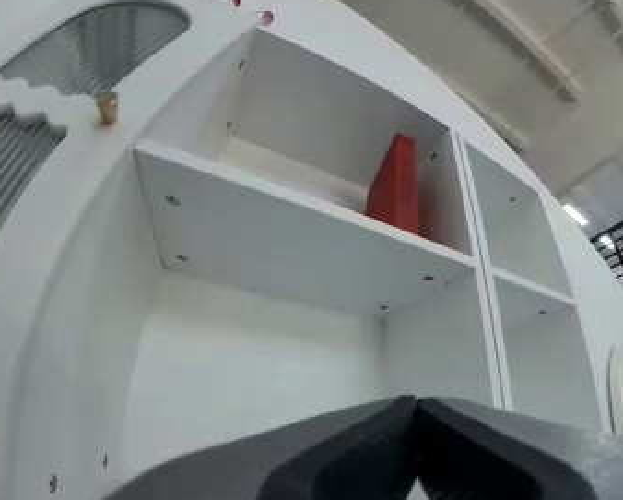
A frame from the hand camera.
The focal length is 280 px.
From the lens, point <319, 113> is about 0.530 metres away.
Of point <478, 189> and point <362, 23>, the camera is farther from point <362, 23>.
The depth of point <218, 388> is 0.397 metres.
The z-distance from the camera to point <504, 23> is 2.992 metres.
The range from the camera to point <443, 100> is 1.237 metres.
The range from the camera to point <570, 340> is 0.347 metres.
